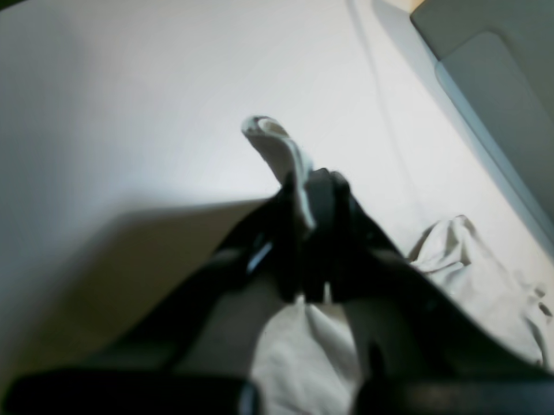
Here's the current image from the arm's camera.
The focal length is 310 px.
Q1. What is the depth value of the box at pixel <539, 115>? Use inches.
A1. About 21.8 inches

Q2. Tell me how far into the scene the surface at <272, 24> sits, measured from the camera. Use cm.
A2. About 37.9 centimeters

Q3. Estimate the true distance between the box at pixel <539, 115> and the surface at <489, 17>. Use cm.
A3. About 20.9 centimeters

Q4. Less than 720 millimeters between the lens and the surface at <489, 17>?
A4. Yes

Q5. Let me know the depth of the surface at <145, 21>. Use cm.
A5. About 28.8 centimeters

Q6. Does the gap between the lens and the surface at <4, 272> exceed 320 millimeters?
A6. No

